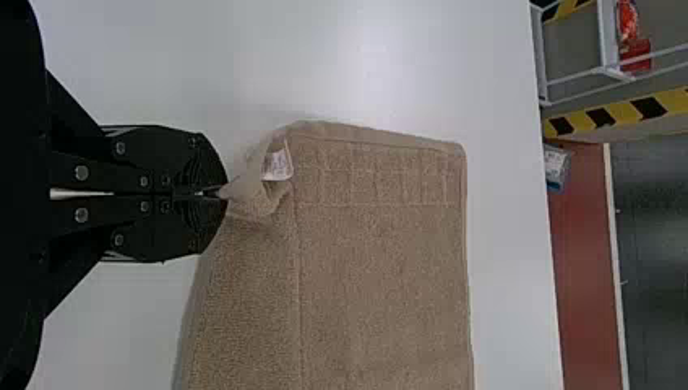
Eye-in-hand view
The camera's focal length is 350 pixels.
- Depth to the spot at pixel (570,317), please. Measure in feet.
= 6.8
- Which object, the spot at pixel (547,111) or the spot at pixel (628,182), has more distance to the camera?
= spot at pixel (628,182)
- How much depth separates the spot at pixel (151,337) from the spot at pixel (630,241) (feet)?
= 7.9
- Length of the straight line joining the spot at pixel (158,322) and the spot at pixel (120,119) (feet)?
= 0.4
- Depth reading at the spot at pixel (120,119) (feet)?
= 0.7
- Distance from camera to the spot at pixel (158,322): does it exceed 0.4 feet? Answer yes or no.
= Yes
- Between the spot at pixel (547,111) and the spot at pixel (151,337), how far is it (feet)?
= 7.2
